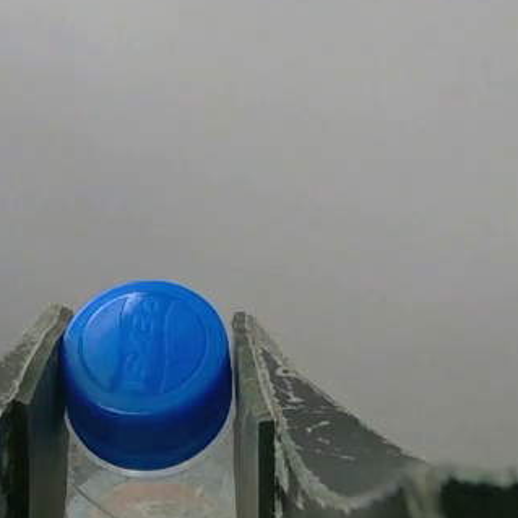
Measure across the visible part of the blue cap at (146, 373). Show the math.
True span ~ 3.3 cm
Opposite edges: (136, 281), (158, 468)
Span in pixels = sqrt((158 - 136)**2 + (468 - 281)**2) = 188 px
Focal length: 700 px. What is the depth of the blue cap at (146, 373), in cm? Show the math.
Distance from the camera = focal length * true span / span in pixels = 700 * 3.3 / 188 = 12.3 cm
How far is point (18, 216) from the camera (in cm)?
63.6
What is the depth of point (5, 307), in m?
0.67
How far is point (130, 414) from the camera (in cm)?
11.4
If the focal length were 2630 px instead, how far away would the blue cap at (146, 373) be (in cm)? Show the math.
Distance from the camera = focal length * true span / span in pixels = 2630 * 3.3 / 188 = 46.2 cm
